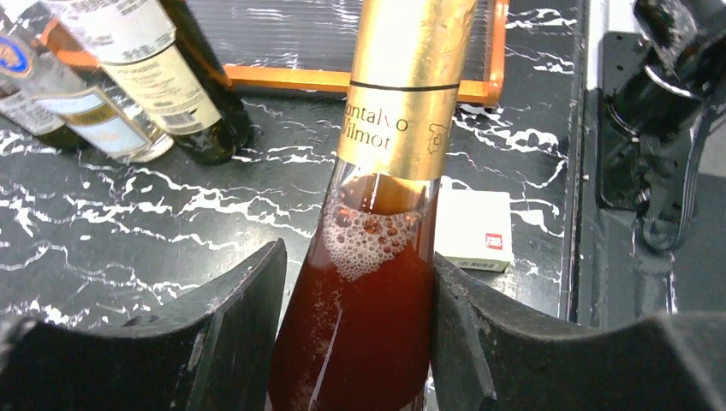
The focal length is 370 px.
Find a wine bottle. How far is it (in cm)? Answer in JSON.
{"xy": [127, 33], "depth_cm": 22.6}
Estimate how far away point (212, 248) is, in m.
0.32
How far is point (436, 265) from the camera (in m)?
0.12
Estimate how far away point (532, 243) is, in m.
0.30
